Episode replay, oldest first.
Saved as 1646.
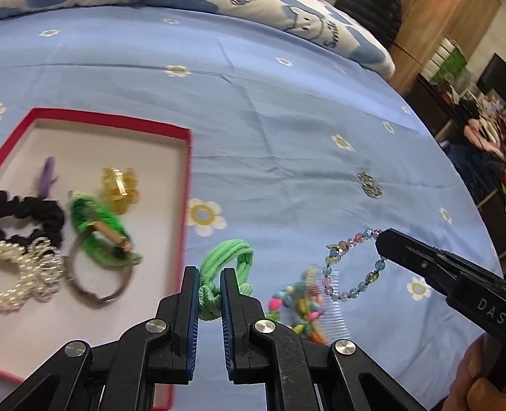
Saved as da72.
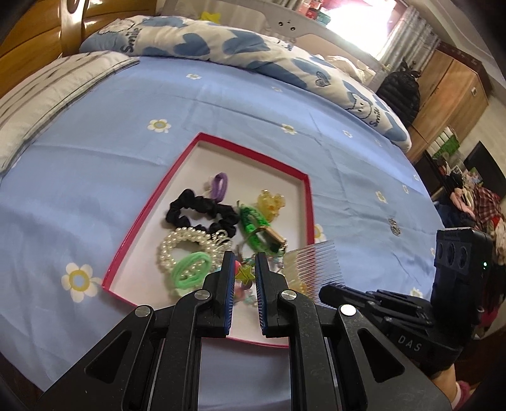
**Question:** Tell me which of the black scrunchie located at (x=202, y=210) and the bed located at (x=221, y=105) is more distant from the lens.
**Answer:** the bed

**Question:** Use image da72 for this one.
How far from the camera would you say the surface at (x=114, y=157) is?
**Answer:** 0.251 m

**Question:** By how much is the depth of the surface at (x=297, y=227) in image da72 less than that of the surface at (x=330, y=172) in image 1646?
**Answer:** 0.109 m

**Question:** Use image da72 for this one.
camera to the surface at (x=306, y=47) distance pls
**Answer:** 1.163 m

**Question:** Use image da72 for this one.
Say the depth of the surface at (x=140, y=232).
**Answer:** 0.200 m

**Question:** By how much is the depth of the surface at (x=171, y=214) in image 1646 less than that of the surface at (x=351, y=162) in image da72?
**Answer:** 0.254 m

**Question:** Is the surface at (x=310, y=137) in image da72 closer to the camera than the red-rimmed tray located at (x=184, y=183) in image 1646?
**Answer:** no

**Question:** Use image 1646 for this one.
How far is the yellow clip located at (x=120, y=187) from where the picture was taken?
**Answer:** 0.216 m

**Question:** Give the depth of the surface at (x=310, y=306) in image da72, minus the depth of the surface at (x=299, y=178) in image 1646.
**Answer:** -0.290 m

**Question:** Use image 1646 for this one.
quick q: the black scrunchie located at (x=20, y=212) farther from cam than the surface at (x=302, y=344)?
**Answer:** yes

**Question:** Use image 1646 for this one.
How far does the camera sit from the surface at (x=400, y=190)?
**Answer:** 0.475 m

